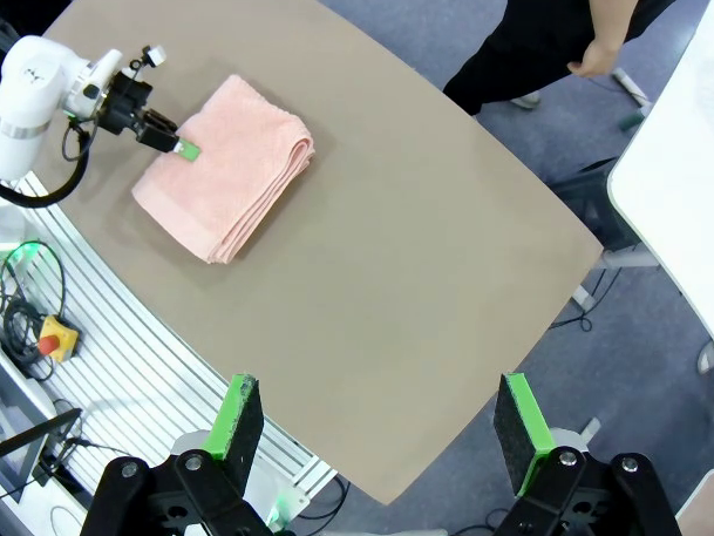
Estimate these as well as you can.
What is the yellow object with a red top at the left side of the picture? It appears to be an emergency stop button.
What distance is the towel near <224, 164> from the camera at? About 0.608 m.
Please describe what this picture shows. The picture shows a folded pink towel on a brown tabletop, with a white robot arm reaching towards it, an open gripper with green-edged fingers in the foreground, and a person standing nearby.
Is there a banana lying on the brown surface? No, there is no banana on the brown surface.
